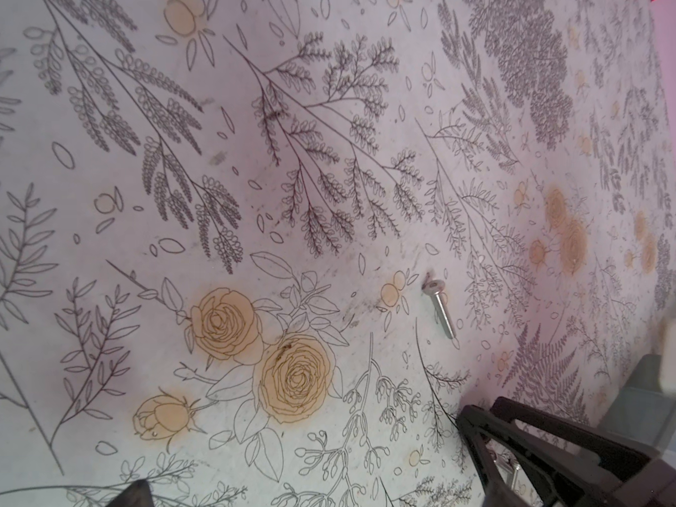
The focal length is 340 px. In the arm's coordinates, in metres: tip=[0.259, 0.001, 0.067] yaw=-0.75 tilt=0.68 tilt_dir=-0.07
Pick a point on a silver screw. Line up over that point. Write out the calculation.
Silver screw: at (432, 288)
Spot straight below the gripper: (250, 419)
Offset right in the picture ≈ 0.102 m
Offset up in the picture ≈ 0.052 m
Picture right, in the arm's axes = (cos(yaw), sin(yaw)) = (cos(-0.75), sin(-0.75)) = (0.732, -0.682)
Picture up, in the arm's axes = (-sin(yaw), cos(yaw)) = (0.682, 0.732)
Move = offset right · picture right + offset up · picture up = 0.102 · (0.732, -0.682) + 0.052 · (0.682, 0.732) = (0.110, -0.032) m
New position = tip + move = (0.259, 0.001) + (0.110, -0.032) = (0.369, -0.031) m
Length of the move = √(0.110² + (-0.032)²) = 0.115 m
Lined up before the move (within 0.02 m)? 0.115 ≥ 0.02, so no
